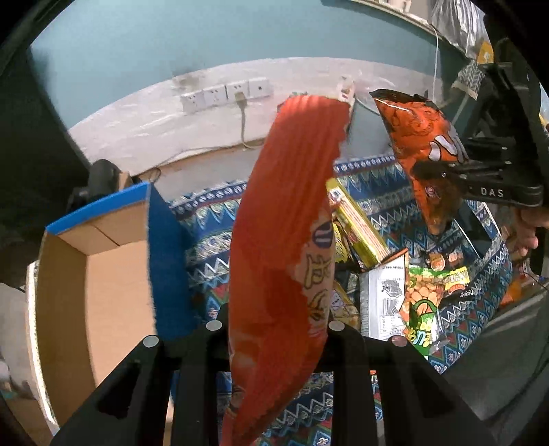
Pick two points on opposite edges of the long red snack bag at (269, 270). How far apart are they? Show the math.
Actual span ~ 3.4 cm
Edge pixels: (229, 266), (333, 277)
Apparent span = sqrt((333 - 229)**2 + (277 - 266)**2) = 105 px
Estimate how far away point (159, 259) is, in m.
0.185
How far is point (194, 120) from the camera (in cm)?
71.1
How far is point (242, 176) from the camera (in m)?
0.844
